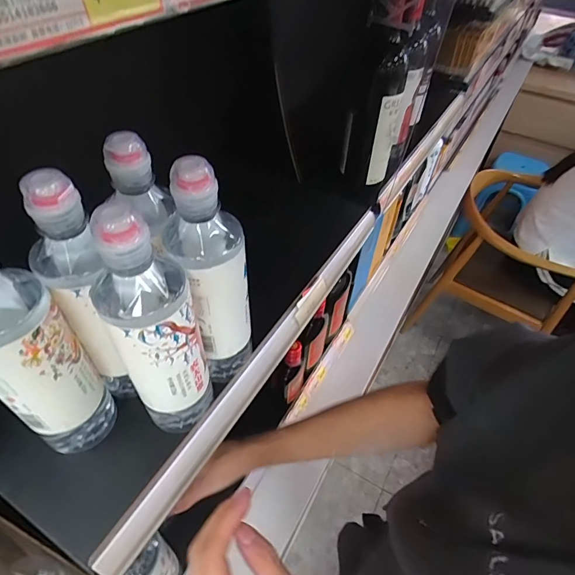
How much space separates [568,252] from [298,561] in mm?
1418

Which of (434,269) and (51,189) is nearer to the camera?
(51,189)

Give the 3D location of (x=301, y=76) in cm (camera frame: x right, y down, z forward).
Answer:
(2.0, -30.3, 56.1)

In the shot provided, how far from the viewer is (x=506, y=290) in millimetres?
1510

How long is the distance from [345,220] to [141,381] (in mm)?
460

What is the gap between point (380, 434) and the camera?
44.2 cm

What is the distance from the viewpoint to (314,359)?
72.5 centimetres

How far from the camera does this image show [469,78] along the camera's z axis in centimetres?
105.8

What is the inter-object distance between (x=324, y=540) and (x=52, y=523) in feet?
3.84

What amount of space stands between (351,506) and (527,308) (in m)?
0.97

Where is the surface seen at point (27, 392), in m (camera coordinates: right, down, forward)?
(-0.182, 0.074, 0.273)

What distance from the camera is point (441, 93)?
40.92 inches

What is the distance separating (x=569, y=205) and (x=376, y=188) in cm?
105.2

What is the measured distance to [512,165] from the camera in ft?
7.38

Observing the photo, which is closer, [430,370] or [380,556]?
[380,556]

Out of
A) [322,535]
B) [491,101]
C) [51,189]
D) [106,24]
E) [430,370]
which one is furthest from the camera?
[491,101]

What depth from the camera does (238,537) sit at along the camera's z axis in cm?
28.6

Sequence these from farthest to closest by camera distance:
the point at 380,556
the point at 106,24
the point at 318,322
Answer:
1. the point at 318,322
2. the point at 380,556
3. the point at 106,24

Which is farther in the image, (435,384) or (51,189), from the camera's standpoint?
(435,384)

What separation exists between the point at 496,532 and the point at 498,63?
6.777 ft

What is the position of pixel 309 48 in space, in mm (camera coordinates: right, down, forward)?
(29, -314, 513)

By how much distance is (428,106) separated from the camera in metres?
1.07

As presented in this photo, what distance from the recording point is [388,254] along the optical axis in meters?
1.02
